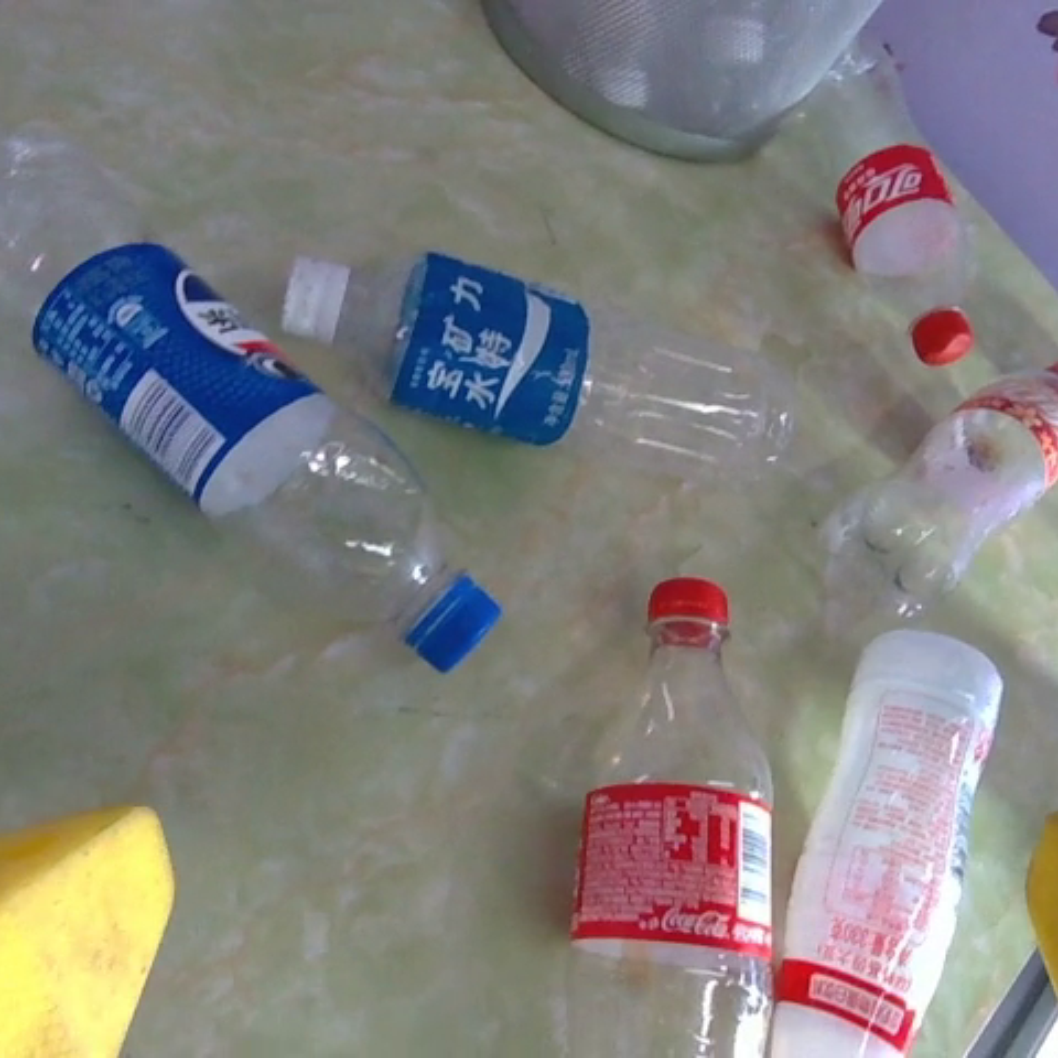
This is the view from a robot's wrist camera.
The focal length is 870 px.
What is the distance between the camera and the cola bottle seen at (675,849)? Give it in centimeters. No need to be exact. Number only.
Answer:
25
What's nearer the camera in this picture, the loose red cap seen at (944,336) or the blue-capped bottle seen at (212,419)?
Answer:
blue-capped bottle
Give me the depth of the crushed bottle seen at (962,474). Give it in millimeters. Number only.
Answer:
413
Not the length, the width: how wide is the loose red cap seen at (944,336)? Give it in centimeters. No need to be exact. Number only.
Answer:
3
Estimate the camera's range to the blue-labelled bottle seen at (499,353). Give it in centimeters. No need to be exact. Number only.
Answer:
32
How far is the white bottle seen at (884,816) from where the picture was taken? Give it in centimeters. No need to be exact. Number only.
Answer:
30
